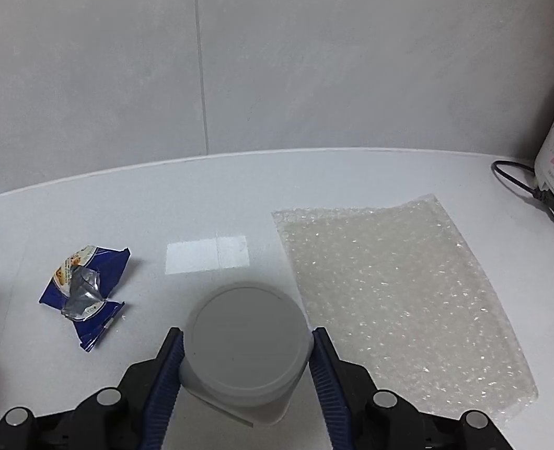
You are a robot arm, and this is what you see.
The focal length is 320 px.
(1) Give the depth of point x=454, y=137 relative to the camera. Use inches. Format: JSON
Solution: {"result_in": 15.6}
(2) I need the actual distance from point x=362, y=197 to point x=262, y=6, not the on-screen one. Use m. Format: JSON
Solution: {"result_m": 0.211}
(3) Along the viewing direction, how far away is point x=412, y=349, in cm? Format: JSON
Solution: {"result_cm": 21.1}
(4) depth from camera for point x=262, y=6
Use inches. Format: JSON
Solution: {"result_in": 9.5}
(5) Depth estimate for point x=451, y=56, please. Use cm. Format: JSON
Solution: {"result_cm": 30.1}
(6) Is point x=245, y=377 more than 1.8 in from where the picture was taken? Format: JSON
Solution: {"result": true}
